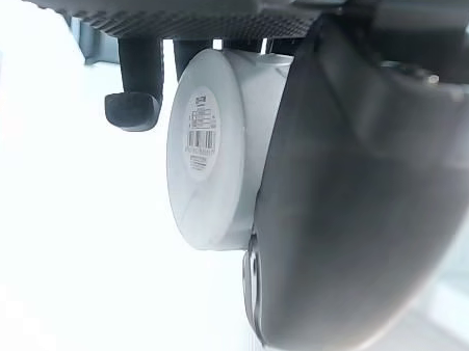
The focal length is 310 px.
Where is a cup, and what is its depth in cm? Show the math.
Pixel: (210, 203)
Edges: (193, 246), (239, 51)
Size in pixels = √((239 - 193)² + (246 - 51)²) = 200 px
True size ≈ 5.9 cm
Distance = focal length · true size / size in pixels = 310 · 5.9 / 200 = 9.1 cm
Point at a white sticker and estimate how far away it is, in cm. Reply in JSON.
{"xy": [204, 135], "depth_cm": 9.0}
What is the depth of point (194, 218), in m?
0.093
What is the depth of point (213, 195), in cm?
8.5
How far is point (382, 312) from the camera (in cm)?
6.5
